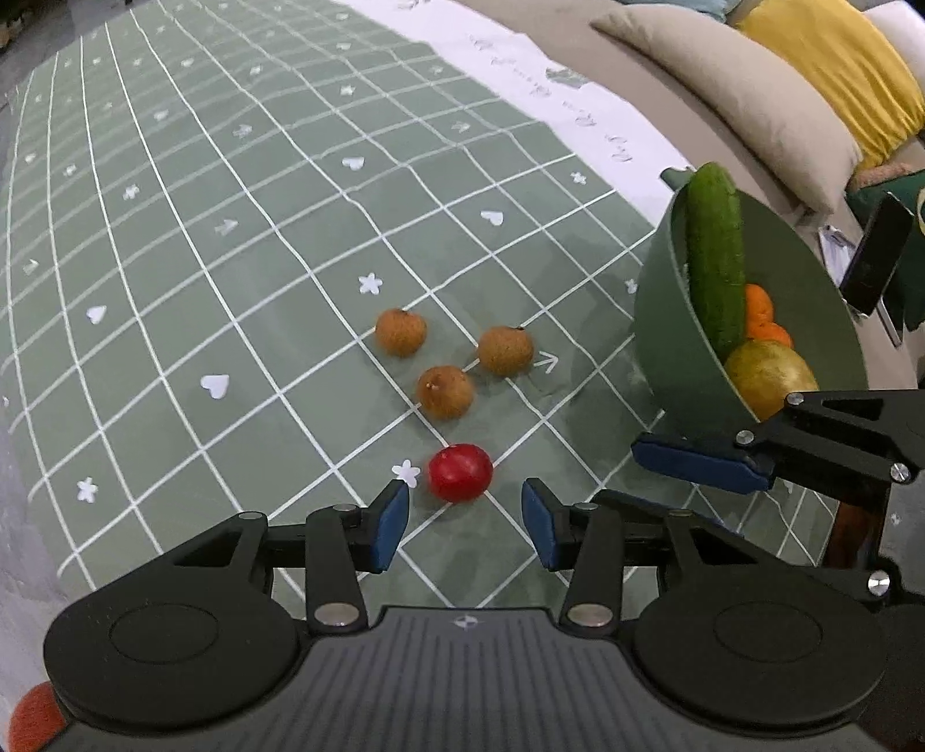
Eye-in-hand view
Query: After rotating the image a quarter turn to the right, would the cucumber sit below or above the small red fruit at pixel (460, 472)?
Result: Below
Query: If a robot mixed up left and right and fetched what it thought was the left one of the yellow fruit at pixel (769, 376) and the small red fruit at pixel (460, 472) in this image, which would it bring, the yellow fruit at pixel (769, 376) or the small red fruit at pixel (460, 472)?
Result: The yellow fruit
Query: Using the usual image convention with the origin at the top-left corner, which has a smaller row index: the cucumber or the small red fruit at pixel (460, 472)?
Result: The cucumber
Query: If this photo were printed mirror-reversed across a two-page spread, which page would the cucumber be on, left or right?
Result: Left
